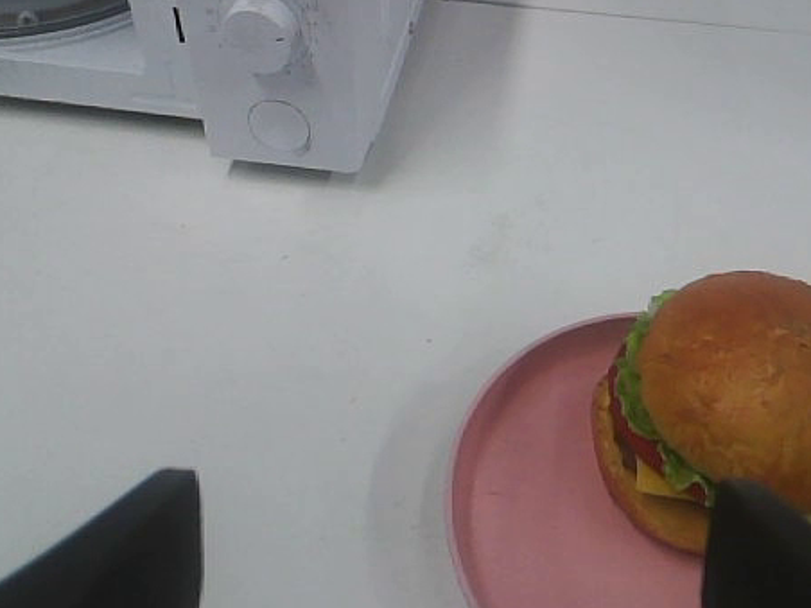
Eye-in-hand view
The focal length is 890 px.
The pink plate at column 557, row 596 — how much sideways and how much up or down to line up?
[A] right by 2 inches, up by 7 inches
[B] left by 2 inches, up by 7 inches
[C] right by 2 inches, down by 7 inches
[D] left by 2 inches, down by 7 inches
[C] right by 2 inches, down by 7 inches
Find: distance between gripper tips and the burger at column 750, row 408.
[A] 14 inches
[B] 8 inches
[B] 8 inches
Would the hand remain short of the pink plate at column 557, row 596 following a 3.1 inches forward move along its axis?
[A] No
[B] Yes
[B] Yes
